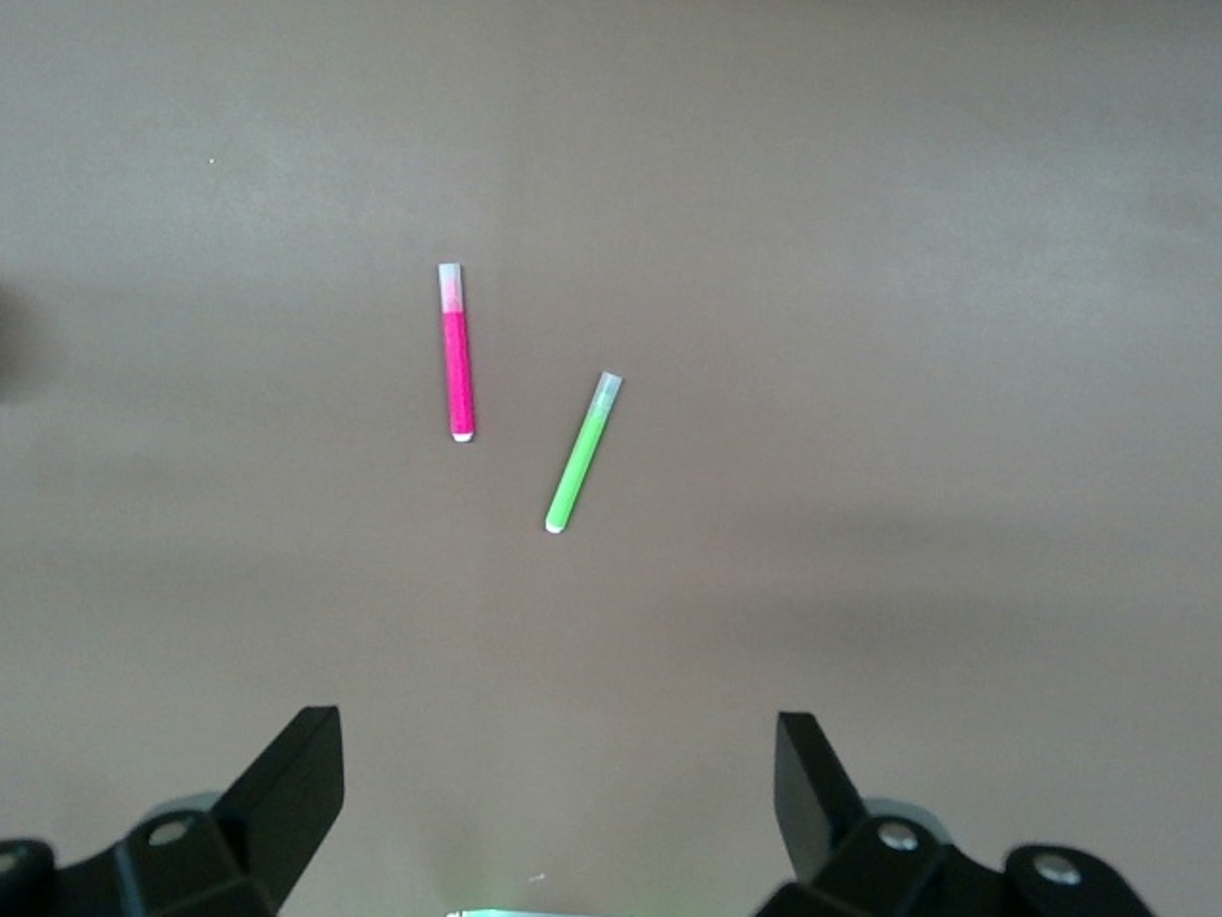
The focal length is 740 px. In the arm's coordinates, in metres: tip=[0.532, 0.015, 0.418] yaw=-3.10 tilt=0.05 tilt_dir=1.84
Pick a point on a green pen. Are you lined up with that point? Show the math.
Green pen: at (608, 386)
Going straight down, the gripper lands at: (590, 452)
Offset right in the picture: about 0.014 m
Offset up in the picture: about 0.050 m
Picture right, in the arm's axes = (cos(yaw), sin(yaw)) = (cos(-3.10), sin(-3.10)) = (-0.999, -0.042)
Picture up, in the arm's axes = (-sin(yaw), cos(yaw)) = (0.042, -0.999)
Move = offset right * picture right + offset up * picture up = 0.014 * (-0.999, -0.042) + 0.050 * (0.042, -0.999) = (-0.012, -0.051) m
New position = tip + move = (0.532, 0.015) + (-0.012, -0.051) = (0.520, -0.036) m
Distance to move = sqrt((-0.012)^2 + (-0.051)^2) = 0.052 m
Lined up (within 0.02 m)? 0.052 >= 0.02, so no
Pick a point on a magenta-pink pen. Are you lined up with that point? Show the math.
Magenta-pink pen: at (447, 272)
Going straight down, the gripper lands at: (590, 452)
Offset right in the picture: about -0.103 m
Offset up in the picture: about 0.137 m
Picture right, in the arm's axes = (cos(yaw), sin(yaw)) = (cos(-3.10), sin(-3.10)) = (-0.999, -0.042)
Picture up, in the arm's axes = (-sin(yaw), cos(yaw)) = (0.042, -0.999)
Move = offset right * picture right + offset up * picture up = -0.103 * (-0.999, -0.042) + 0.137 * (0.042, -0.999) = (0.109, -0.133) m
New position = tip + move = (0.532, 0.015) + (0.109, -0.133) = (0.641, -0.118) m
Distance to move = sqrt(0.109^2 + (-0.133)^2) = 0.172 m
Lined up (within 0.02 m)? 0.172 >= 0.02, so no
